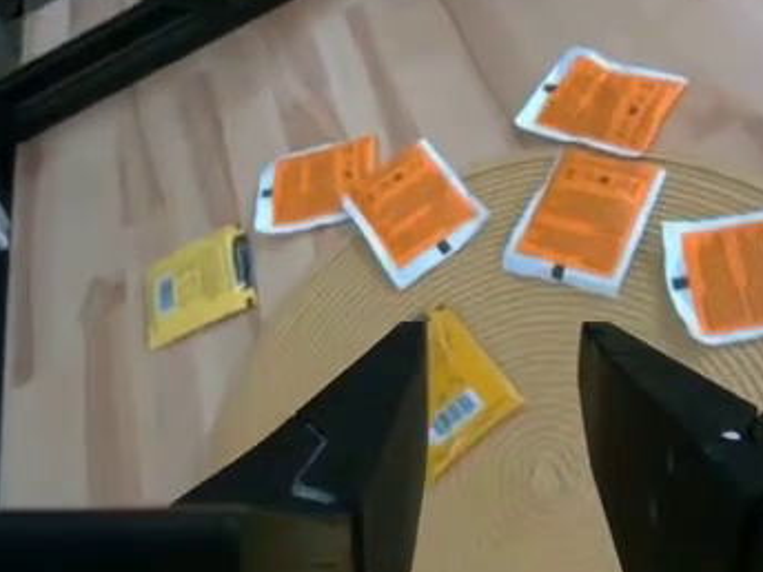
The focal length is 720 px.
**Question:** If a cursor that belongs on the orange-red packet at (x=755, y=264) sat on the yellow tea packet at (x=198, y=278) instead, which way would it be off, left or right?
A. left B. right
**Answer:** A

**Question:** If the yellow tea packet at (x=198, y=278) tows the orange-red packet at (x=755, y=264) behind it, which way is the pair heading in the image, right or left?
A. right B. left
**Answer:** B

